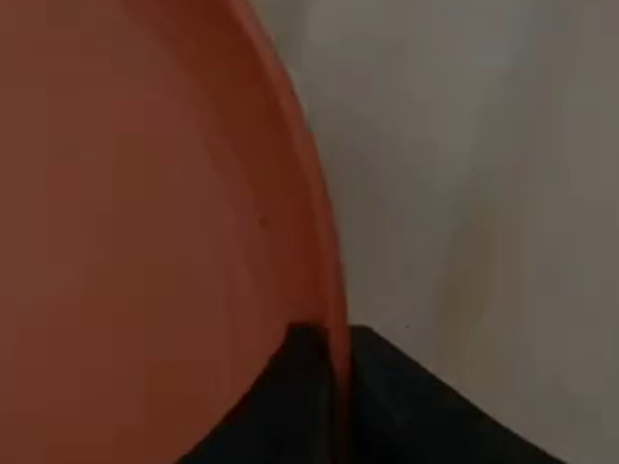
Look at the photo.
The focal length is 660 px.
The range from the camera to the point at (x=11, y=167) is 0.127 meters.
Of the point at (x=47, y=153) and the point at (x=459, y=212), the one sitting further away is the point at (x=459, y=212).
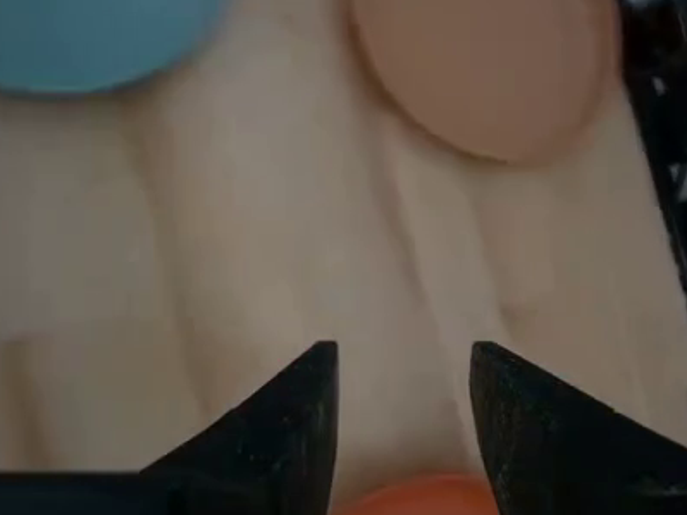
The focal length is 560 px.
The range from the camera to the point at (x=326, y=231) is 0.320 meters.
Of the point at (x=584, y=223) and the point at (x=295, y=80), the one sitting further away is the point at (x=584, y=223).
